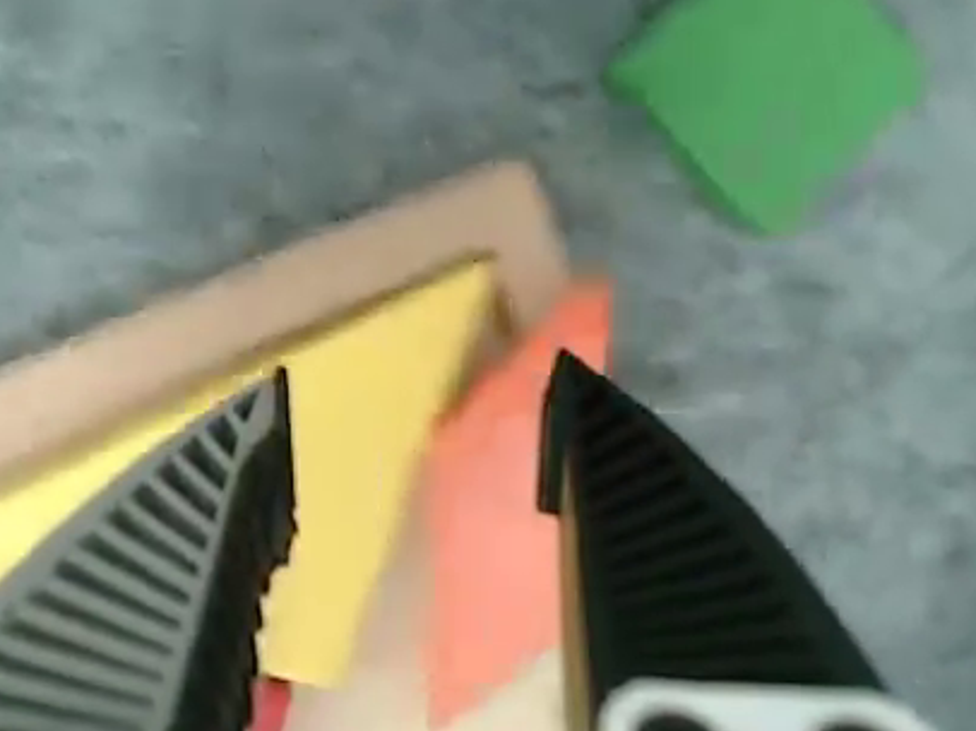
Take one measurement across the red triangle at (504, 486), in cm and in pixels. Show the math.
Actual span ≈ 5.5 cm
Opposite edges: (467, 711), (531, 331)
Span in pixels = sqrt((531 - 467)^2 + (711 - 331)^2) = 385 px
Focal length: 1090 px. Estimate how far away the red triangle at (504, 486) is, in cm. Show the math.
Distance from the camera = focal length * actual span / span in pixels = 1090 * 5.5 / 385 = 15.6 cm
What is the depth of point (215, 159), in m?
0.150
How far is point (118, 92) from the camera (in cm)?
14.7
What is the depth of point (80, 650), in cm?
8.5
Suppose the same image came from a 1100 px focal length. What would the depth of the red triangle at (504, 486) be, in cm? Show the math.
Distance from the camera = focal length * actual span / span in pixels = 1100 * 5.5 / 385 = 15.7 cm
